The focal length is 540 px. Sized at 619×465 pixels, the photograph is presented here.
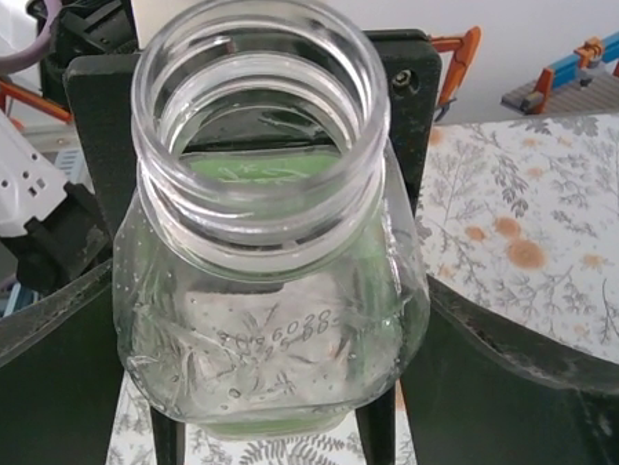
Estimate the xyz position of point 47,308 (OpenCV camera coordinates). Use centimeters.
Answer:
(-5.0, 1.5, 10.1)

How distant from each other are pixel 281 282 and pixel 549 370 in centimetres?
4.3

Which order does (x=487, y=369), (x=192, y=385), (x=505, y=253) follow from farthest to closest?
(x=505, y=253)
(x=192, y=385)
(x=487, y=369)

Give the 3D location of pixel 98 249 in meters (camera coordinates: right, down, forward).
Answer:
(-0.194, 0.015, 0.485)

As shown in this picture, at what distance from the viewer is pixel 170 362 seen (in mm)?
103

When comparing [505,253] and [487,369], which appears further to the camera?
[505,253]

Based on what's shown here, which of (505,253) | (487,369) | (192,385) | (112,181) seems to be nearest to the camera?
(487,369)

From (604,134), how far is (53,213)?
687 millimetres

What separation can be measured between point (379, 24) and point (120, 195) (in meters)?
0.625

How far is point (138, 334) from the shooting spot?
0.104m

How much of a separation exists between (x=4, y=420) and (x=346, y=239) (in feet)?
0.196

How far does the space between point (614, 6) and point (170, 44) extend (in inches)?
31.35

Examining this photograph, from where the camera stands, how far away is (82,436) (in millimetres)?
106

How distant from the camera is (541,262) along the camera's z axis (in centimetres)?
60.3

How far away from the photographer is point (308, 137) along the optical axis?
12.1 cm

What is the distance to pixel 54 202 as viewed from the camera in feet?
1.473

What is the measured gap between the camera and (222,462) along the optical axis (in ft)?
1.517

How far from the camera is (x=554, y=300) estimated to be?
0.571 meters

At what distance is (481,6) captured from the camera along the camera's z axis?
700 millimetres

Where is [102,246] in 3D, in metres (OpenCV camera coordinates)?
(-0.191, 0.013, 0.487)

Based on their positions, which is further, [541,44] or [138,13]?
[541,44]

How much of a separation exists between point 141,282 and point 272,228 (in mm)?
33

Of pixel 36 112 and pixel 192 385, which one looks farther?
pixel 36 112
